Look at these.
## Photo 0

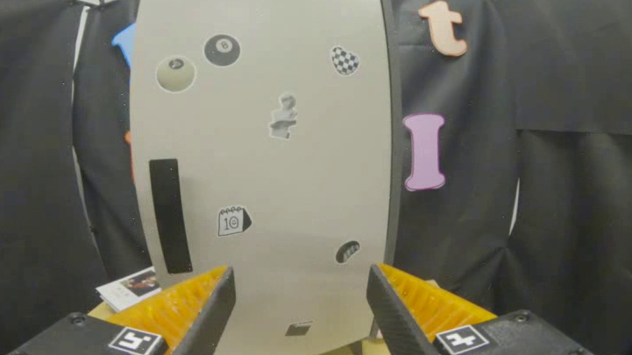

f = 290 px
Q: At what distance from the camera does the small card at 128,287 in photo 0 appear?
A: approx. 65.2 cm
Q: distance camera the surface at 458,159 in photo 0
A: approx. 103.7 cm
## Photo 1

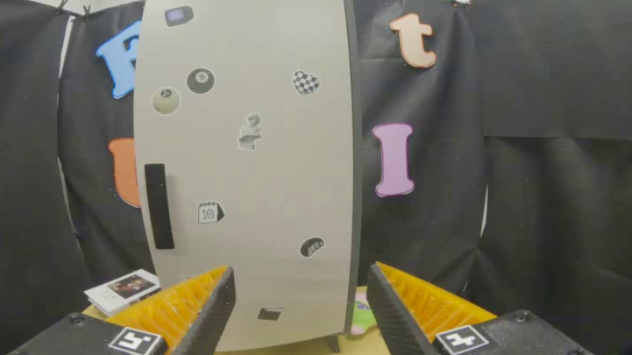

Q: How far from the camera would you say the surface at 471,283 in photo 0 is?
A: approx. 114.7 cm
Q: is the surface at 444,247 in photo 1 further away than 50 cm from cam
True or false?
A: true
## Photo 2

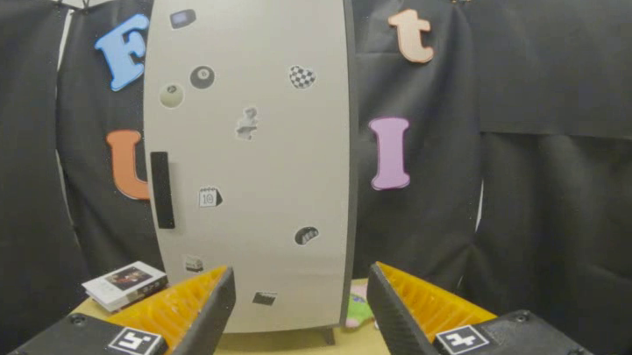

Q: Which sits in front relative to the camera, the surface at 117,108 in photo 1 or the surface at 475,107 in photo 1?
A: the surface at 117,108 in photo 1
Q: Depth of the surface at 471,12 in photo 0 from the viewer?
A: approx. 92.4 cm
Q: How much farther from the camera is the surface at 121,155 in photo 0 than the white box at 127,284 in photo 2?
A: 24.8 cm
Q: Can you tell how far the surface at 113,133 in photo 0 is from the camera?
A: approx. 90.8 cm
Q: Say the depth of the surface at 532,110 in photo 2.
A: approx. 83.2 cm
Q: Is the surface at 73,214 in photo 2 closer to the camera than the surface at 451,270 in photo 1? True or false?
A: true
